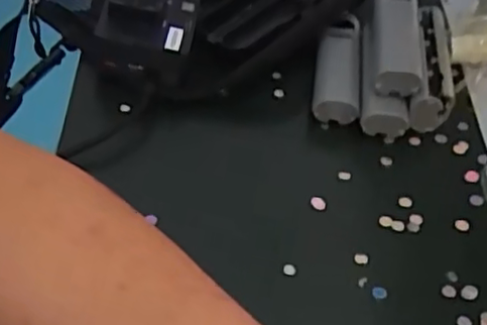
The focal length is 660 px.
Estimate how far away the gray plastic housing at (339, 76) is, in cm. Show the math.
Opposite edges: (349, 14), (347, 125)
Physical size ~ 8.3 cm
Apparent size = sqrt((349 - 347)**2 + (125 - 14)**2) = 111 px
Distance from the camera = focal length * physical size / apparent size = 660 * 8.3 / 111 = 49.4 cm
